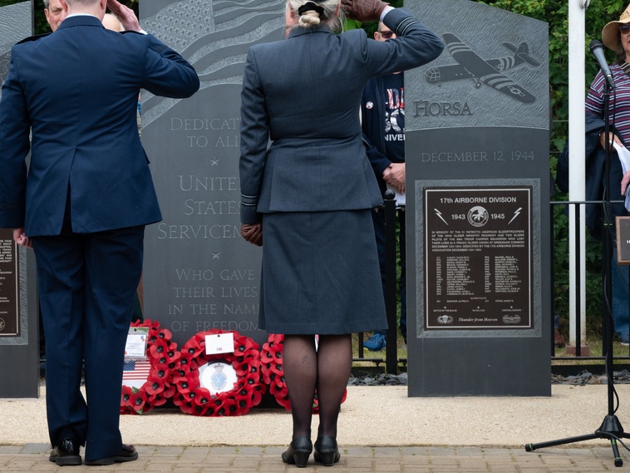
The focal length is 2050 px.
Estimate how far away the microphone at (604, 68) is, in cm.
904.4
